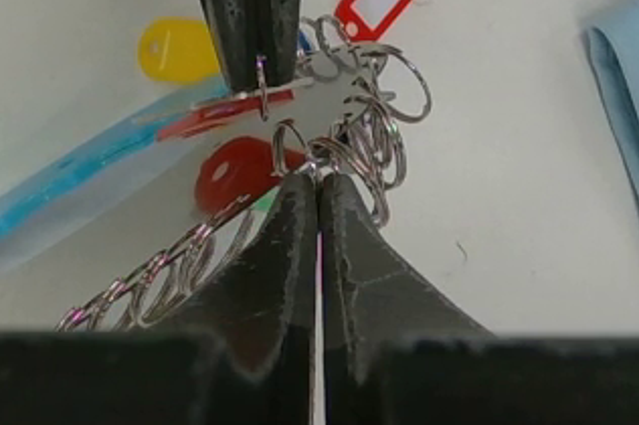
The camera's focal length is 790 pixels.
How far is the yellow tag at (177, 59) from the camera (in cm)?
28.7
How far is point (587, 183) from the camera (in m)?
0.373
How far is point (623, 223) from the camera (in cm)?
38.2
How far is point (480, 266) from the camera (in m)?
0.338
